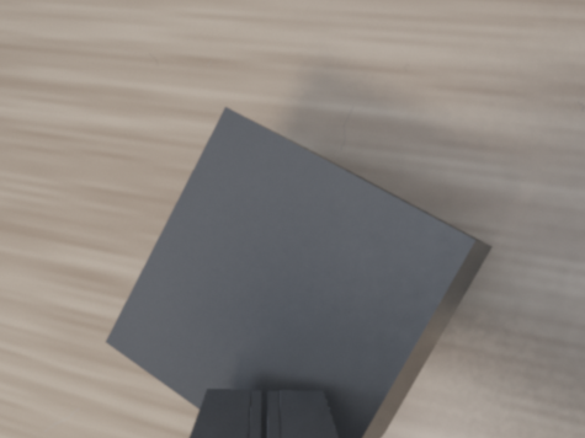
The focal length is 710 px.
What distance is the cube at x=294, y=284 from the camera at? Measure in centimetres. A rough figure will do. Spell it out. Answer: fifteen centimetres
i need the depth for pixel x=458, y=335
Measure in centimetres. A rough figure will do. Spell it out. Answer: nineteen centimetres
Of the two, pixel x=62, y=30 and pixel x=572, y=277, which one is farther back? Answer: pixel x=62, y=30
what is distance between the cube at x=294, y=284 and pixel x=434, y=128
Measure in centimetres. A rough figure will do. Spell it out. Answer: eight centimetres
Pixel x=33, y=346 is less than 10 centimetres from camera, true? Answer: no
